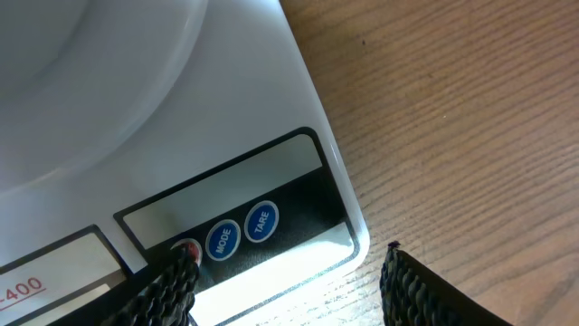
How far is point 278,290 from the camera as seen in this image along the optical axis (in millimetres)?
109

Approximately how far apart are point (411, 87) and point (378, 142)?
0.027 m

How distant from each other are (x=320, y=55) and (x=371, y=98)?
0.088 feet

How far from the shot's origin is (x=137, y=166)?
0.284 feet

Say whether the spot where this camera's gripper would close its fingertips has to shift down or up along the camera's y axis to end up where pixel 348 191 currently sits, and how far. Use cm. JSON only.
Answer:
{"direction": "up", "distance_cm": 2.4}

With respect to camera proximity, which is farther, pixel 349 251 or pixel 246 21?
pixel 349 251

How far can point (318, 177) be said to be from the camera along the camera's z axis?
10.0cm

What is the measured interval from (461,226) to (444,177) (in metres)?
0.026

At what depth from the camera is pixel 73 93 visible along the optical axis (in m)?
0.067

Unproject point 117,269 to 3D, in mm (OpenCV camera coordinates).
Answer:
(-56, 34, 93)

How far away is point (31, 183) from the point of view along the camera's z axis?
73 mm

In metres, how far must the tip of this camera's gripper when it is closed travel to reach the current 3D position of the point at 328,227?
0.021

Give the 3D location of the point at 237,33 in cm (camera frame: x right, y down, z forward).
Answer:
(-1.6, -3.8, 8.6)

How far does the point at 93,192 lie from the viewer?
8.6 cm

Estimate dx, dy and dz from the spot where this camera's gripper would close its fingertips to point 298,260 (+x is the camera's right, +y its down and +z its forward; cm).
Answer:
(0.4, 0.2, 1.2)

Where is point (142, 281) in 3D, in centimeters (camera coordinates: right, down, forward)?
(-3.4, 2.7, 6.7)

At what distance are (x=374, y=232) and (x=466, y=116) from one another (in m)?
0.066

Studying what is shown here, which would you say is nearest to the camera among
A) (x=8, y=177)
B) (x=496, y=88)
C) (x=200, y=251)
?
(x=8, y=177)

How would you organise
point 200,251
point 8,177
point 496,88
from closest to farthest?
point 8,177
point 200,251
point 496,88

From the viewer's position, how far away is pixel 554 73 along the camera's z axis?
13.5cm

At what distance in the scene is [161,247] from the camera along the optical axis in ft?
0.311

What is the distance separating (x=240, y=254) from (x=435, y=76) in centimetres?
10.7

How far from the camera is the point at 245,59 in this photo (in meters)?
0.087

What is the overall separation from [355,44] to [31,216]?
0.401ft

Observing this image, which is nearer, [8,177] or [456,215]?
[8,177]

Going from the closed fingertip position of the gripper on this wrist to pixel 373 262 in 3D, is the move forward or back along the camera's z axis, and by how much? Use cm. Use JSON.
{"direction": "forward", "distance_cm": 3.7}

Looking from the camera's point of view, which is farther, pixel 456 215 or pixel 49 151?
pixel 456 215
